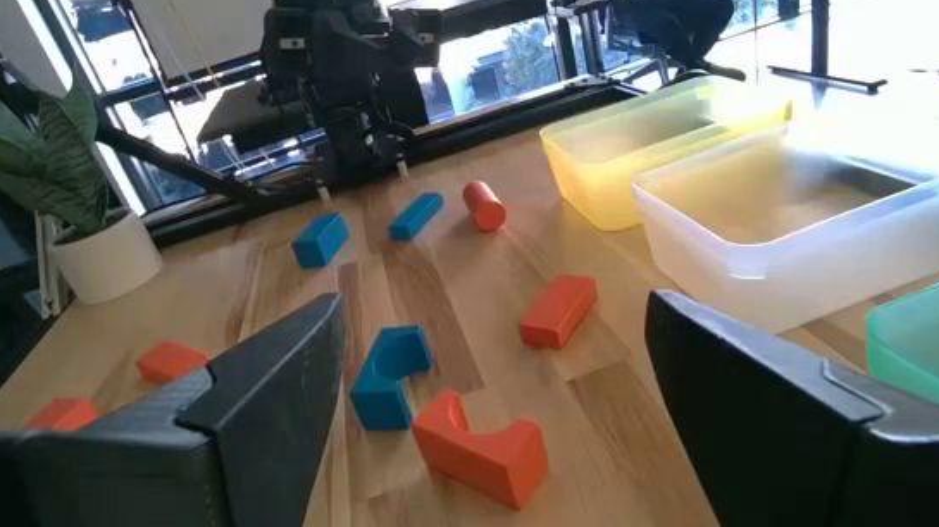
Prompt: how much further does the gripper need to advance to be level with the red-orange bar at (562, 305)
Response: approximately 23.0 cm

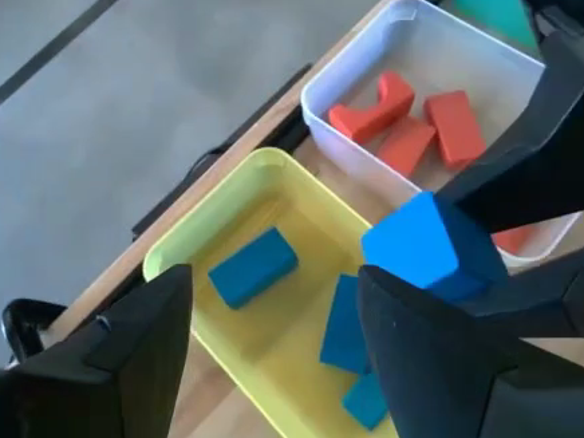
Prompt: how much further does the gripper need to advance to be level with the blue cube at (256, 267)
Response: approximately 18.0 cm

